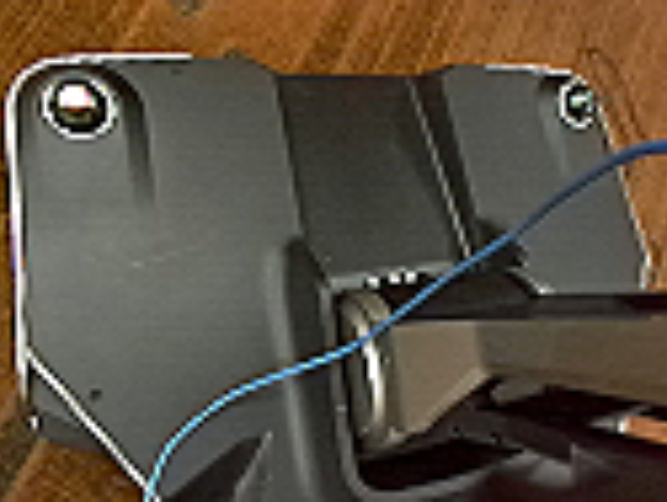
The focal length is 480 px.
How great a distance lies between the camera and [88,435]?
14.49 inches

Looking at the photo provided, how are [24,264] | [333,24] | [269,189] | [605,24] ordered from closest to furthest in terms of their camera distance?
1. [24,264]
2. [269,189]
3. [333,24]
4. [605,24]

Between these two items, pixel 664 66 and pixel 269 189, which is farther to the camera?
pixel 664 66

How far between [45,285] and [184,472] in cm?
17.7

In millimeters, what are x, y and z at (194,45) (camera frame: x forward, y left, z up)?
(734, 209, 311)

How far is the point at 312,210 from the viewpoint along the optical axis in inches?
19.03

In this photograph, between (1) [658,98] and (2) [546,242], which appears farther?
(1) [658,98]

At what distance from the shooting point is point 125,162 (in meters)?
0.41

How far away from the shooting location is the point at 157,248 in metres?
0.40

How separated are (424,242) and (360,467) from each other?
0.23 metres

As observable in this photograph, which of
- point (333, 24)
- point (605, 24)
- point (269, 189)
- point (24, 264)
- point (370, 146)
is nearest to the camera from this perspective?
point (24, 264)

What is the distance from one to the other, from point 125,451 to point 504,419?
0.914ft

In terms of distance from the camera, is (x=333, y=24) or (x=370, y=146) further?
(x=333, y=24)

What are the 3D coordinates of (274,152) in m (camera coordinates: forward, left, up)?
(0.451, 0.054, 0.092)

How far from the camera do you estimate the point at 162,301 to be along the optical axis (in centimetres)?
39.3

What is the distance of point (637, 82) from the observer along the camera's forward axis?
1.07 meters

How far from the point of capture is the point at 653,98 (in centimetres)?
108.0

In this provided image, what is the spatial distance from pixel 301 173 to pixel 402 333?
219 millimetres

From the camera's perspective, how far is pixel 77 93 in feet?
1.31

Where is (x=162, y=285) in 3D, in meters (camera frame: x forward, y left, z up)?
(0.397, 0.139, -0.028)

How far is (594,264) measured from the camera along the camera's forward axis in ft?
1.81

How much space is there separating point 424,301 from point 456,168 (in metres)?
0.23

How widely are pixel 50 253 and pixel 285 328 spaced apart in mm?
192
